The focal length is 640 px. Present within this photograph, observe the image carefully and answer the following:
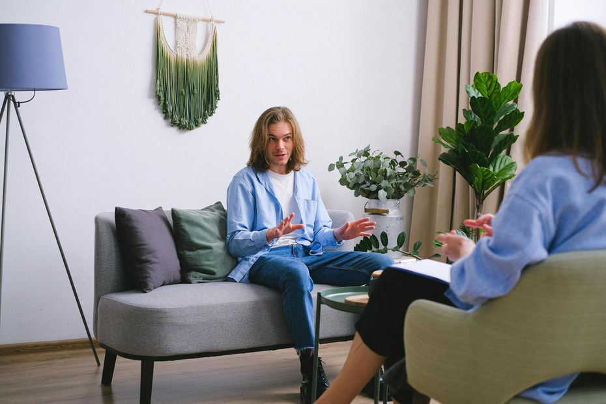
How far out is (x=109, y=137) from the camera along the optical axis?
130 inches

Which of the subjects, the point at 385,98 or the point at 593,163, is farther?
the point at 385,98

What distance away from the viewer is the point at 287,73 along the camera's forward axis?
3.82m

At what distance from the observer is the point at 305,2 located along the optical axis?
3.86 metres

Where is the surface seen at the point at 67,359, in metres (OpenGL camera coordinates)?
(-1.13, -0.75, -3.06)

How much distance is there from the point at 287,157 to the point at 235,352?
0.93 m

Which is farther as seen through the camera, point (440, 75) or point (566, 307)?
point (440, 75)

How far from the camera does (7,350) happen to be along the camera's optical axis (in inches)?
120

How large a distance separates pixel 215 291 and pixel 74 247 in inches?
44.8

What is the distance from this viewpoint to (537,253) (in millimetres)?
1153

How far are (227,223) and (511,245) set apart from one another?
173cm

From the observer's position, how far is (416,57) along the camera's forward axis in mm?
4293

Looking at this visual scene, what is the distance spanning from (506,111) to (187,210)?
66.4 inches

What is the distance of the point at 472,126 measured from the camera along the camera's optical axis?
10.8ft

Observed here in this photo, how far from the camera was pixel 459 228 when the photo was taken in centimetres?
379

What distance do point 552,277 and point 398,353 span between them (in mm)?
550

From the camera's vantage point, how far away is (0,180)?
3057mm

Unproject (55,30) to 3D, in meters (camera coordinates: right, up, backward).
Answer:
(-1.05, 0.73, -2.73)

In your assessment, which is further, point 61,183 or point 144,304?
point 61,183

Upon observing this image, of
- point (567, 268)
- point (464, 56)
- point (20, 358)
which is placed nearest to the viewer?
point (567, 268)

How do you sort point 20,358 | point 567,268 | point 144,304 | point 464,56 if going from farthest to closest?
point 464,56
point 20,358
point 144,304
point 567,268

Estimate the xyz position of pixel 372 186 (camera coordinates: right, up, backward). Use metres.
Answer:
(0.40, 0.09, -3.67)

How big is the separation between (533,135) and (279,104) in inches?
103
